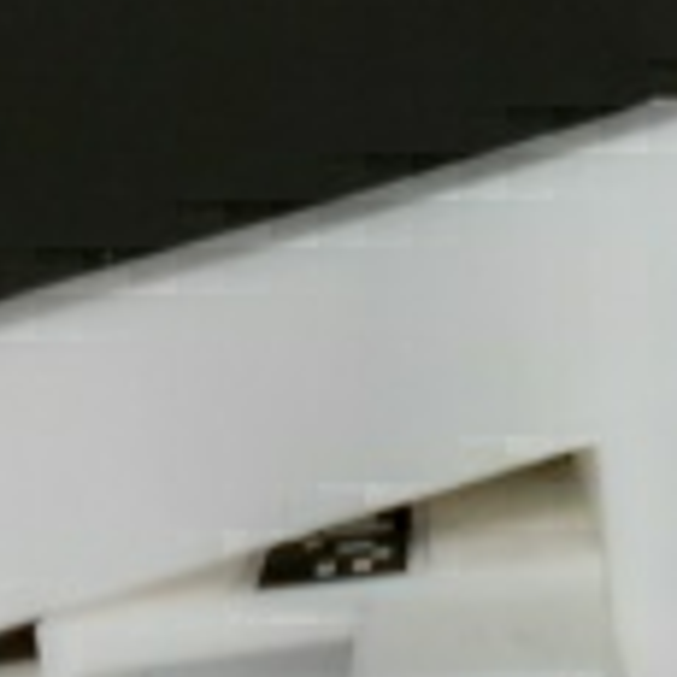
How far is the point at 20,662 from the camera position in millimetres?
137

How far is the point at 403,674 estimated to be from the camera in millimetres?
104

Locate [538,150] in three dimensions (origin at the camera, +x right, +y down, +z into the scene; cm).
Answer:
(2.7, -1.4, 12.4)

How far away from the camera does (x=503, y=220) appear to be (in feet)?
0.360

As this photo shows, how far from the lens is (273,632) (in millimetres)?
117

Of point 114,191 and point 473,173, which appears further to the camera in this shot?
point 114,191

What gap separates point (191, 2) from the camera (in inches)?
5.52

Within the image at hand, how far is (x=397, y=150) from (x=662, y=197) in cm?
4.4

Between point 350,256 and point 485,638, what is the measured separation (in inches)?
1.19

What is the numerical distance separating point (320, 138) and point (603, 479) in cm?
5.2

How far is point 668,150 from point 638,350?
14 mm

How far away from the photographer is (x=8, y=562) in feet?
0.391

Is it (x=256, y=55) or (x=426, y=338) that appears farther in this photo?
(x=256, y=55)

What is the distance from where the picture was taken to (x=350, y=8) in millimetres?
138

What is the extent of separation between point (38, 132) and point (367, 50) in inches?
1.90

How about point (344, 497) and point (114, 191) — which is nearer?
point (344, 497)

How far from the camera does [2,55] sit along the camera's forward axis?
0.471 ft

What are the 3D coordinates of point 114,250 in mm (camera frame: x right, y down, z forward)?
(-33, -7, 144)

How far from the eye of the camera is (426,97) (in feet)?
0.452

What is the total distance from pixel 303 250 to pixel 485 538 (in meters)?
0.033

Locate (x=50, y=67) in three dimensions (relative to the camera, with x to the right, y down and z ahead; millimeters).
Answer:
(-41, -22, 143)
